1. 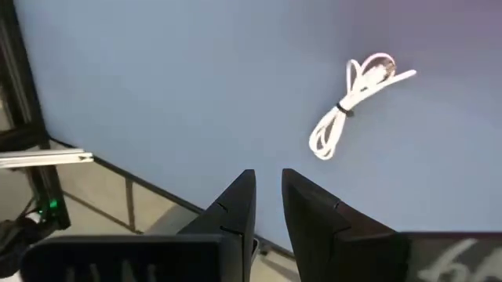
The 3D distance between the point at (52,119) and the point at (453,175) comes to 58.9 cm.
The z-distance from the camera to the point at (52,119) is 45.1 cm.
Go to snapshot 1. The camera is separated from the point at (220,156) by 34.1 cm.
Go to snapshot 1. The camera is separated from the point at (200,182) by 38.0 cm.
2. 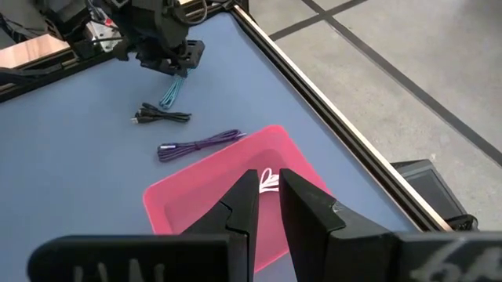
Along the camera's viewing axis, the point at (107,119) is 53.5 cm out.
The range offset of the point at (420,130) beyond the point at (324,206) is 136.4 cm.
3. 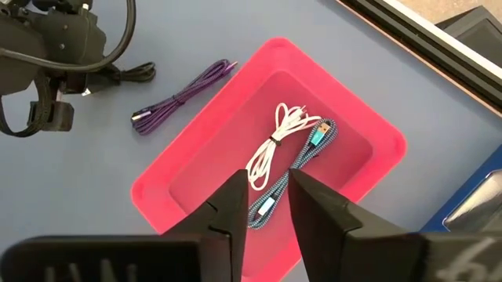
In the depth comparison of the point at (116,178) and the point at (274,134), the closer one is the point at (274,134).
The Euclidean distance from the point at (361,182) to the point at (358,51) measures 16.7 cm.
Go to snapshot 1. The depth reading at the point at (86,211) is 57.0 cm.
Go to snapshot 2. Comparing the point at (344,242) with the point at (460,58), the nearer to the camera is the point at (344,242).
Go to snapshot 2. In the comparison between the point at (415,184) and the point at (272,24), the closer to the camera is the point at (415,184).
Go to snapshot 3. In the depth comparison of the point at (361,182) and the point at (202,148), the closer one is the point at (361,182).
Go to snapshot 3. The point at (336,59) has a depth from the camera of 33.0 cm.
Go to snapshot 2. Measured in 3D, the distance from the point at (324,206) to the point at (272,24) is 201.4 cm.
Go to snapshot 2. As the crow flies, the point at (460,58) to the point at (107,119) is 212.5 cm.
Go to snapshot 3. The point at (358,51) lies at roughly 32.6 cm from the camera.
